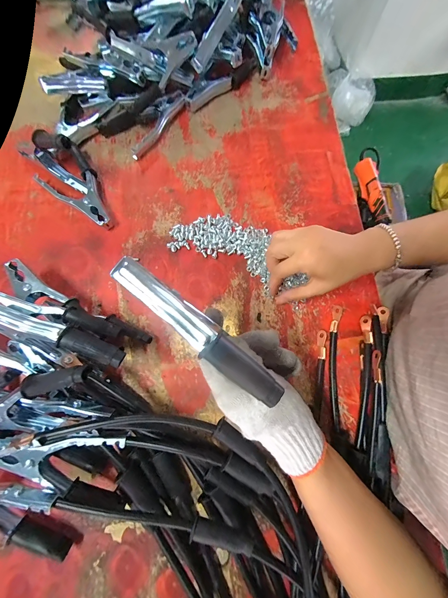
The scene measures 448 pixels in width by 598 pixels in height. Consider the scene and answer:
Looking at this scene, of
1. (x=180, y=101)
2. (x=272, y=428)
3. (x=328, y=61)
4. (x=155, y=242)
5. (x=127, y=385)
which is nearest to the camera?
(x=272, y=428)

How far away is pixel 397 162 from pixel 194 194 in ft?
5.350

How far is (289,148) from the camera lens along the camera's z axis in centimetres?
40.8

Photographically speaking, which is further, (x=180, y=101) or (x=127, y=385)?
(x=180, y=101)

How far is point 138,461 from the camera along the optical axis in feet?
0.907

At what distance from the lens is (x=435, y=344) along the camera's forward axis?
19.8 centimetres

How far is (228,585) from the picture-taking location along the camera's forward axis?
267mm

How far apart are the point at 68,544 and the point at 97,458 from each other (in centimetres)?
8.7

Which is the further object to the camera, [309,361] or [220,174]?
[220,174]

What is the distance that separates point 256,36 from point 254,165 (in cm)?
25.7

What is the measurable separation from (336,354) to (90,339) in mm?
297

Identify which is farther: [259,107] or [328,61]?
[328,61]

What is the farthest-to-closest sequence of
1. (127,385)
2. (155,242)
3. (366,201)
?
(366,201), (155,242), (127,385)

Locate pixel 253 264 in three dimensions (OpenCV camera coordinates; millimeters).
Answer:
(43, -49, 352)

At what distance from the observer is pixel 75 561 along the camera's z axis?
265 millimetres

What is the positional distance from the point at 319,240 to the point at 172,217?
216 mm

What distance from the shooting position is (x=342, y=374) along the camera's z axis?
1.057ft

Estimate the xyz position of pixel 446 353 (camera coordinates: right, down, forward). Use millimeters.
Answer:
(168, 41, 184)

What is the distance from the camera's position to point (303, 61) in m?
0.456

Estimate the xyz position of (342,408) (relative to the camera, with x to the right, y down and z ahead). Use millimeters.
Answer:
(153, 141, 315)

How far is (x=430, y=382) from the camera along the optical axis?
18.8cm

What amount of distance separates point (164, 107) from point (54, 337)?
39.3 cm

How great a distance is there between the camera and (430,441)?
17.6cm
